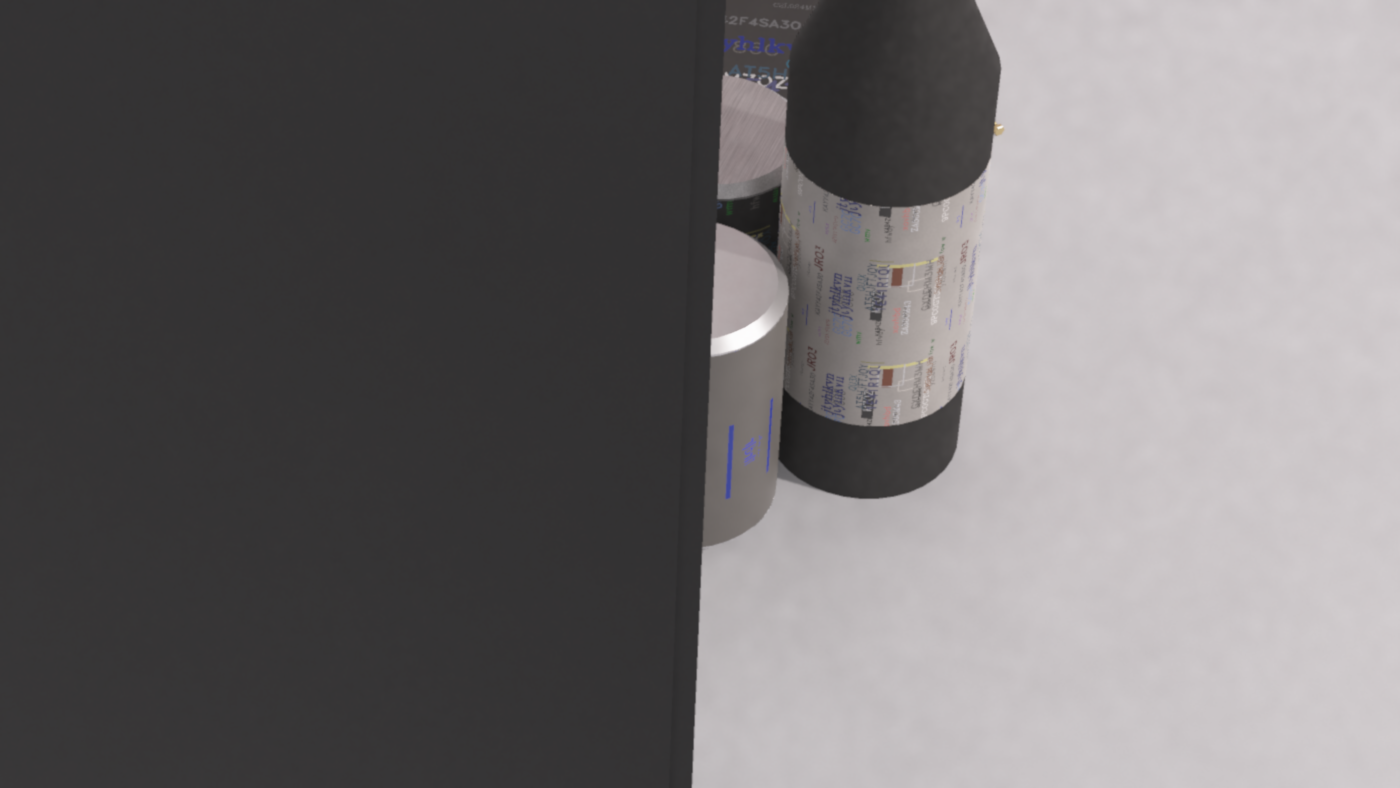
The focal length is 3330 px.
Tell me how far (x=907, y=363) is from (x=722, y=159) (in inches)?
4.20

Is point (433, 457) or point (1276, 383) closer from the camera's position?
point (433, 457)

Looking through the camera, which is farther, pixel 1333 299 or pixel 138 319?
pixel 1333 299

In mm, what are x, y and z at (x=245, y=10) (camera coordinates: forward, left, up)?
(635, 87, 73)

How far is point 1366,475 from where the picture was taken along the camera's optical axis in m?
1.311

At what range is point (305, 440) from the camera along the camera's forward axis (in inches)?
28.21

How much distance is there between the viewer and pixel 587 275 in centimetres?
68.6

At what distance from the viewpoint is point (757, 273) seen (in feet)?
4.008

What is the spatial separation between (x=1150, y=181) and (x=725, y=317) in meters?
0.303

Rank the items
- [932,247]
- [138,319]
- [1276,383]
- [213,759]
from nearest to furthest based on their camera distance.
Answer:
[138,319] < [213,759] < [932,247] < [1276,383]

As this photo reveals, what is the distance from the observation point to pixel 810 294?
4.045ft

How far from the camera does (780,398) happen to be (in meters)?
1.249

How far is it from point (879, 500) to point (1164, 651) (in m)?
0.128

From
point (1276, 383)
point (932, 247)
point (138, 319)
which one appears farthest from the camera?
point (1276, 383)

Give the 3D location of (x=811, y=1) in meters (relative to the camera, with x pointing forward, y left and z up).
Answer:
(1.477, -0.050, 0.174)

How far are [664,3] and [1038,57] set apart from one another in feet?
2.873

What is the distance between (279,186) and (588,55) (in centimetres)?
7.0

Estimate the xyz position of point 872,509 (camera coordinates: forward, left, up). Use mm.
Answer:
(1290, -67, -45)

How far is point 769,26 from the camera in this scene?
1463mm

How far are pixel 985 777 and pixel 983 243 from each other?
11.42 inches

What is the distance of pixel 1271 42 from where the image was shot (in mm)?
1508

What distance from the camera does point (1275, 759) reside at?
120.6 centimetres

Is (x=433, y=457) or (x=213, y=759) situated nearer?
(x=433, y=457)
